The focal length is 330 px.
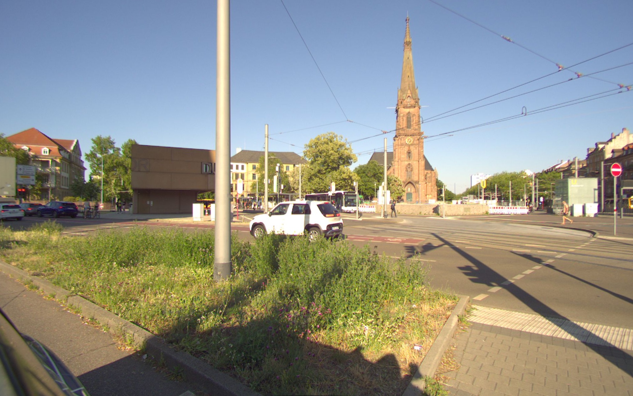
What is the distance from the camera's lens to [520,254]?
9.56 meters

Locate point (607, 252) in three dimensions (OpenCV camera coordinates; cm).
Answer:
(903, 164, 1006)

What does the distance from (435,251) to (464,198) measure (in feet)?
178

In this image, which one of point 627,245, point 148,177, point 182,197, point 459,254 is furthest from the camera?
point 182,197

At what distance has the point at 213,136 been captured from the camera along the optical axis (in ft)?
18.7

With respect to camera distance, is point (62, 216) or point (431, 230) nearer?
point (431, 230)

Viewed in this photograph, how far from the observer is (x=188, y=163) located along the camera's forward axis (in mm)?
38327

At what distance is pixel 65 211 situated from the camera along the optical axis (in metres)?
31.5

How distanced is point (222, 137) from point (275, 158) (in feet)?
63.0

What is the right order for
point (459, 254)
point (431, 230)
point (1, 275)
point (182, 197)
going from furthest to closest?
point (182, 197), point (431, 230), point (459, 254), point (1, 275)

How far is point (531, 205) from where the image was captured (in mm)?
56730

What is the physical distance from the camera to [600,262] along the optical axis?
326 inches

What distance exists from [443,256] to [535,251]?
3237 mm

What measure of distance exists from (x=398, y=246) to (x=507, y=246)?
3803mm

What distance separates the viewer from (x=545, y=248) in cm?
1093

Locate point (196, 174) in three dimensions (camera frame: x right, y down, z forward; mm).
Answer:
(-13487, -2519, 38752)

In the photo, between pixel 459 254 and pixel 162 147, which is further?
pixel 162 147

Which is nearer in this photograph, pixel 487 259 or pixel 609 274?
pixel 609 274

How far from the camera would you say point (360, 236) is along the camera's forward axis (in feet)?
49.0

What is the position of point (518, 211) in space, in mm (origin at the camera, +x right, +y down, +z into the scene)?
(28694, 1993, 45679)

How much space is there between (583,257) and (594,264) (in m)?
1.26

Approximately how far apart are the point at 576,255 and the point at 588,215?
34389 millimetres

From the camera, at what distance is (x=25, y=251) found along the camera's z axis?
9.22m
